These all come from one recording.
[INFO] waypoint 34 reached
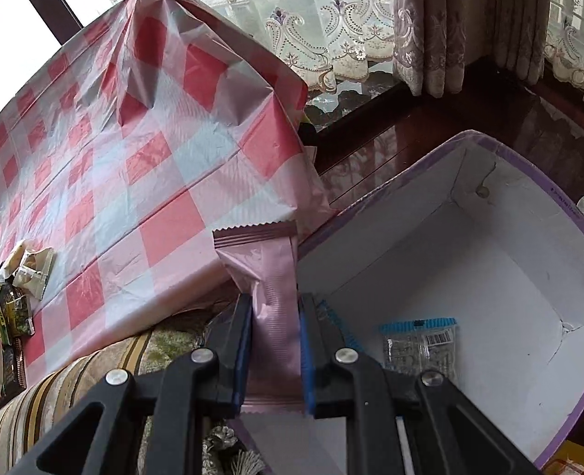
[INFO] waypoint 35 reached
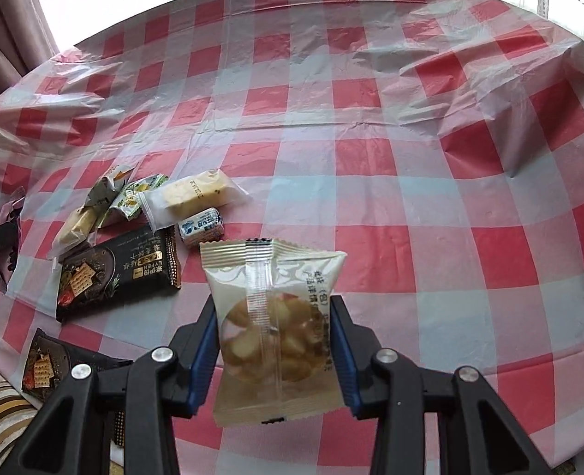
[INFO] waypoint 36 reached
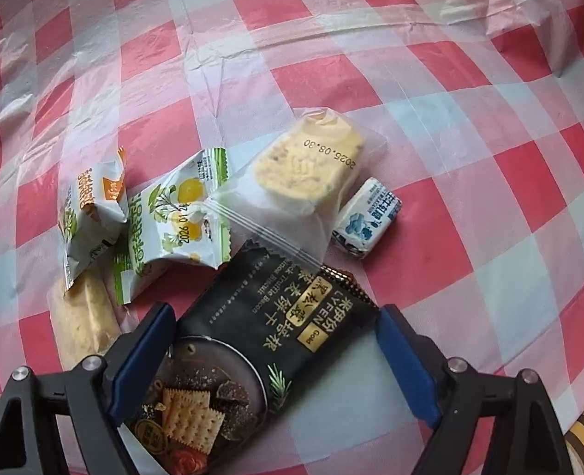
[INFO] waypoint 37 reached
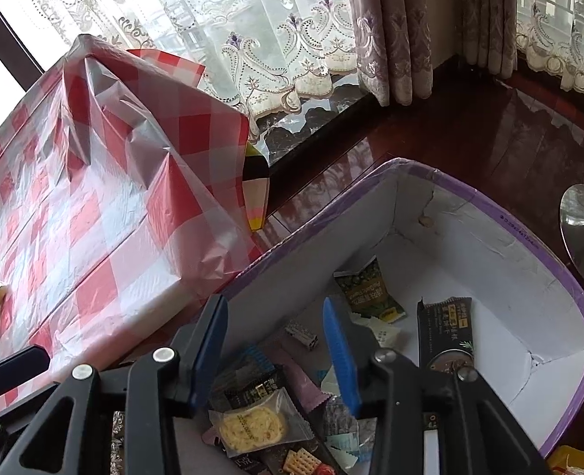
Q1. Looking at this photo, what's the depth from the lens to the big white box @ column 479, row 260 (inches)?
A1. 8.5 inches

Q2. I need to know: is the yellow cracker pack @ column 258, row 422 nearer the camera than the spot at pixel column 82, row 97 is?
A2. yes

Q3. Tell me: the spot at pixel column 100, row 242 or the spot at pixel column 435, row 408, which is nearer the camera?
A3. the spot at pixel column 435, row 408

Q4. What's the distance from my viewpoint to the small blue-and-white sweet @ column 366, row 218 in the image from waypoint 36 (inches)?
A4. 4.7 inches

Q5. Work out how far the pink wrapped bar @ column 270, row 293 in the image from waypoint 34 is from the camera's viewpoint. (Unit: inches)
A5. 4.5 inches

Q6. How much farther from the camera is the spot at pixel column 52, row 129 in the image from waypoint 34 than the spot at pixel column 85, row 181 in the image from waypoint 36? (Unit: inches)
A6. 10.2 inches

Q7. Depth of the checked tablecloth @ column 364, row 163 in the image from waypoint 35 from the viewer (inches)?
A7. 9.8 inches

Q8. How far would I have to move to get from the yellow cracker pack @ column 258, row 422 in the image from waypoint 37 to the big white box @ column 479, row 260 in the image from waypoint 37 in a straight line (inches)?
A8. 9.3 inches

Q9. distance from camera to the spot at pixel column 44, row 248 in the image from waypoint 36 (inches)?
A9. 5.4 inches

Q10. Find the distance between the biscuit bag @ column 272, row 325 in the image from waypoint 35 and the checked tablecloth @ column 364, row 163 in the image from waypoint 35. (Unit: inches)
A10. 7.5 inches

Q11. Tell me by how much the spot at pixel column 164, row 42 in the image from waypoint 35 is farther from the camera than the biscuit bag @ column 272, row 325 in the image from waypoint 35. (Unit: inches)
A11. 11.1 inches

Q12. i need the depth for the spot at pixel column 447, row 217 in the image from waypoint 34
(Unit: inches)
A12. 11.9 inches

